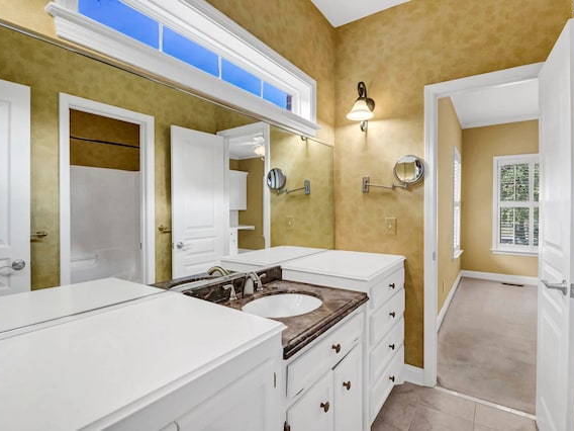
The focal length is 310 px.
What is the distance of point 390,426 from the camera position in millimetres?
1903

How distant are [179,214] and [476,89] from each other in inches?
84.9

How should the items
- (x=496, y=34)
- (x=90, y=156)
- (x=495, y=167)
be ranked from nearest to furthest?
1. (x=90, y=156)
2. (x=496, y=34)
3. (x=495, y=167)

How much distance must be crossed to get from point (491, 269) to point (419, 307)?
4.07 m

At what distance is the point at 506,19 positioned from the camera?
2059 mm

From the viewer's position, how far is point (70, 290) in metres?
1.03

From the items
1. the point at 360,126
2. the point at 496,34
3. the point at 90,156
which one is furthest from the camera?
the point at 360,126

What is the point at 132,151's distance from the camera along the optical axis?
3.82 ft

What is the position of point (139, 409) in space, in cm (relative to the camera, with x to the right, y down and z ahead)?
(-29, 38, 60)

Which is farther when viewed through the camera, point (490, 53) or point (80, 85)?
point (490, 53)

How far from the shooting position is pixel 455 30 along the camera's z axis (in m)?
2.23

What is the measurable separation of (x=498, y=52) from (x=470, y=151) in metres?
3.99

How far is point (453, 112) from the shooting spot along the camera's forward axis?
4.48m

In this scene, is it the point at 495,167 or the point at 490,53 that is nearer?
the point at 490,53

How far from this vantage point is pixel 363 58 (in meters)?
2.62

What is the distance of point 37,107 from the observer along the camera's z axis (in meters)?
0.93

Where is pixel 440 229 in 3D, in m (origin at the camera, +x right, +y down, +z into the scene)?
(1.70, 0.15, 3.50)

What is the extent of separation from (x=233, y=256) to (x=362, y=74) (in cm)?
194

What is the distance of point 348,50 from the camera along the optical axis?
270 cm

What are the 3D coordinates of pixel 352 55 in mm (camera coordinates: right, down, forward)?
(556, -1374, 2676)

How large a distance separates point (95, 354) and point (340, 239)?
7.21 ft

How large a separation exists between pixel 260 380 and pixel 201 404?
0.70ft
